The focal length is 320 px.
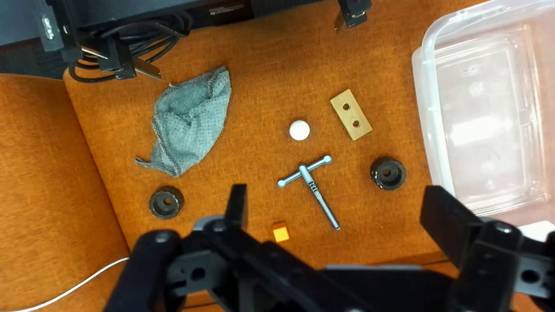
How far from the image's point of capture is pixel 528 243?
0.378ft

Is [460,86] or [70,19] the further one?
[460,86]

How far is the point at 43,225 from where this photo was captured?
0.54 metres

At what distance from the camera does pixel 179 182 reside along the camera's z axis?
61.4 centimetres

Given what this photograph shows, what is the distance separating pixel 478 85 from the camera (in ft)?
1.80

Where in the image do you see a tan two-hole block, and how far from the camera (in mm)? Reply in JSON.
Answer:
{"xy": [351, 114], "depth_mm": 563}

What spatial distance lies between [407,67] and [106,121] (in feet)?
1.82

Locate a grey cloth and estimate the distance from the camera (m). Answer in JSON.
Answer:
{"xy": [191, 119], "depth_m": 0.567}

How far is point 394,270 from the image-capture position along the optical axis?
0.318 feet

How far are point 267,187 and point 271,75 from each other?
207mm

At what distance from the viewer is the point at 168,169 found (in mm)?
597

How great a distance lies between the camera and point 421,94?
0.50 meters

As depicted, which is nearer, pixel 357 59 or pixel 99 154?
pixel 357 59

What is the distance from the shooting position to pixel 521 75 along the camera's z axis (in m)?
0.55

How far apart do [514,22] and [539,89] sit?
0.12m

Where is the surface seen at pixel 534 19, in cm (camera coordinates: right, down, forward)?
(40.4, -21.6, 50.9)

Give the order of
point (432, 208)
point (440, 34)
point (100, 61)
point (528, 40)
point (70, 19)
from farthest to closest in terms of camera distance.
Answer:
point (528, 40), point (440, 34), point (100, 61), point (70, 19), point (432, 208)

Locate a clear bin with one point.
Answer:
(427,103)

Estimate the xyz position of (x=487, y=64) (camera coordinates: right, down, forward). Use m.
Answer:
(0.354, -0.153, 0.543)

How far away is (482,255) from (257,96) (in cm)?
51.2

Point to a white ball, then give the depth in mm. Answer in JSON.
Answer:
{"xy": [299, 129], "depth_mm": 563}
